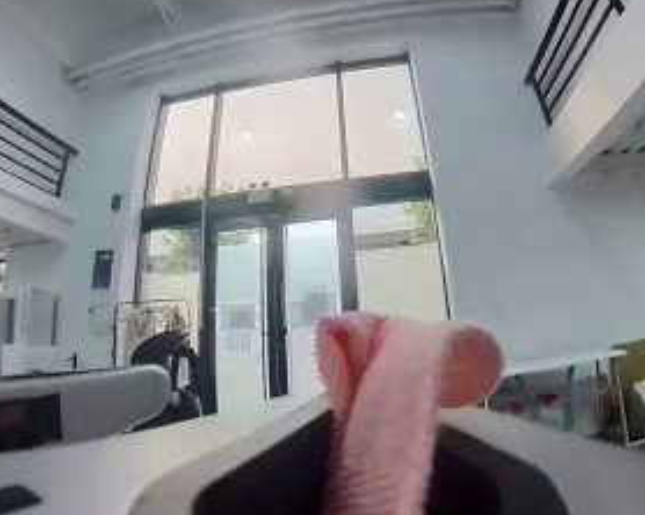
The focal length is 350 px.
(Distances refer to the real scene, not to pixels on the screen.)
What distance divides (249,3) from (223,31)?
2.668 feet

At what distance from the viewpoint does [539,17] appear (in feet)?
9.308

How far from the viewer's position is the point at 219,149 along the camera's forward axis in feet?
14.047

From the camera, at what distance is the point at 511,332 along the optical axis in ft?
9.589

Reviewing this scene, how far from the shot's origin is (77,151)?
439.9 cm

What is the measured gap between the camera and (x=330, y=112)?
4.072 meters

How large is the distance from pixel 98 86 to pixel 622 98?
20.691 ft

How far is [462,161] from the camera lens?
332.1cm

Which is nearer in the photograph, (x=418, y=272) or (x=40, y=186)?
(x=418, y=272)

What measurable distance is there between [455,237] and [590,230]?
1395mm

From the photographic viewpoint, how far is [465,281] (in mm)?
3102

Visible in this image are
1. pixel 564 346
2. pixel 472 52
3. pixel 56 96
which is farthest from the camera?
pixel 56 96

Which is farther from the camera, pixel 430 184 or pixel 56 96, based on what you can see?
pixel 56 96

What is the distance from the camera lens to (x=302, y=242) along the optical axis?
12.426ft

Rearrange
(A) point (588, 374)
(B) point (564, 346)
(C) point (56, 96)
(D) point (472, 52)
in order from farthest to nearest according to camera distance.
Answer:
(C) point (56, 96), (D) point (472, 52), (B) point (564, 346), (A) point (588, 374)

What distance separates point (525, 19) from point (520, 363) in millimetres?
3809

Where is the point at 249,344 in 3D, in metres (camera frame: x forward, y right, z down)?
(3.665, -0.769, 0.917)

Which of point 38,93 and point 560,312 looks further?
point 38,93

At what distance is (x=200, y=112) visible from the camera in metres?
4.483

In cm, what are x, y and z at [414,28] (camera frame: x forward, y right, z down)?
(375.1, 111.7, -286.2)

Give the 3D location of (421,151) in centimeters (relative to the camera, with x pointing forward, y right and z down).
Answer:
(371.1, 110.3, -117.9)

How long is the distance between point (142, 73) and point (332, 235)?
3518 millimetres

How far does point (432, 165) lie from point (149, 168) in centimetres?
357.0
